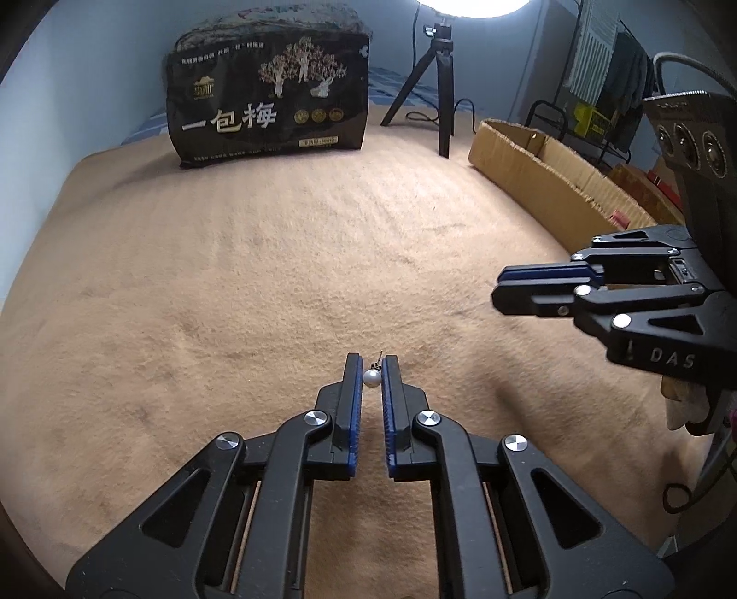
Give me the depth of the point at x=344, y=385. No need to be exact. Close to 4 in.
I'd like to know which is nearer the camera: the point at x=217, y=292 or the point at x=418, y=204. I'd say the point at x=217, y=292.
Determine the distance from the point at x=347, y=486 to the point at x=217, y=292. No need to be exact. It's about 5 in.
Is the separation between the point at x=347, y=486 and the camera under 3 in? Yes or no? No
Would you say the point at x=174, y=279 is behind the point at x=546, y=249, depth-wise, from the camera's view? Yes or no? No
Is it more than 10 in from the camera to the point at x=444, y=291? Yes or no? No
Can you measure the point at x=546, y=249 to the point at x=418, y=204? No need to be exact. Around 5 in, point to point.
